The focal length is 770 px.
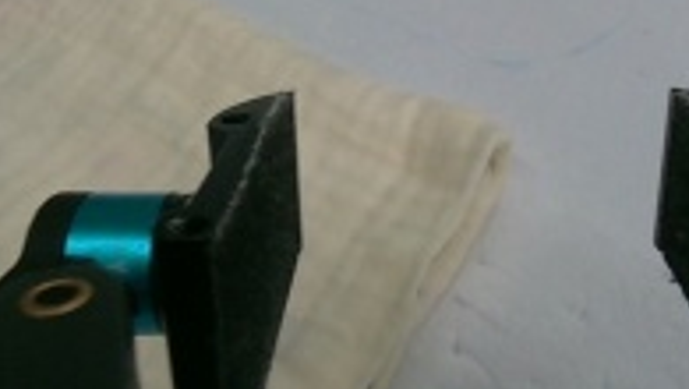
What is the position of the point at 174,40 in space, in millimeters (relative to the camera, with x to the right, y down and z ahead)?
(-47, -44, 217)

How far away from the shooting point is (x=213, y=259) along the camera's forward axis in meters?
0.07

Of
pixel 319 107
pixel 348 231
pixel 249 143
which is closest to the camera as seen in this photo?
pixel 249 143

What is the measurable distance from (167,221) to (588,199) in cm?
12.3

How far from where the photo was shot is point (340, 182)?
0.18m

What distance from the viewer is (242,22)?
219 millimetres

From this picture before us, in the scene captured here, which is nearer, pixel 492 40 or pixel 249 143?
pixel 249 143

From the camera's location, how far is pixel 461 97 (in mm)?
197

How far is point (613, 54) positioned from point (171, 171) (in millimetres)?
120

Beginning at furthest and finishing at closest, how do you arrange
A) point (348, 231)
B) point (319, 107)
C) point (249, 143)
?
point (319, 107) > point (348, 231) > point (249, 143)

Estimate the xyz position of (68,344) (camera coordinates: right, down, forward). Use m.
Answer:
(-0.022, 0.012, 0.064)

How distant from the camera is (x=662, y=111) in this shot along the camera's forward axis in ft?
0.62

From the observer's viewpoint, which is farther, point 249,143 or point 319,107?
point 319,107

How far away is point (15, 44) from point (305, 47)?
83 mm

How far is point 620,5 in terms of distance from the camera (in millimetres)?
213

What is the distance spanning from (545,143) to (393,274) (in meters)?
0.05

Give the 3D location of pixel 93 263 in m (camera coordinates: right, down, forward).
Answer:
(-0.024, 0.007, 0.078)

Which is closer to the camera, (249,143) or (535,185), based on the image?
(249,143)

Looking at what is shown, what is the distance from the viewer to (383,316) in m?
0.16

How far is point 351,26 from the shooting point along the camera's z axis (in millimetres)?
216

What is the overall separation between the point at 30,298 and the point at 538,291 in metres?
0.12

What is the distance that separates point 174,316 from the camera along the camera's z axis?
7.5 centimetres

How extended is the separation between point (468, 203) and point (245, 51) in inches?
3.06
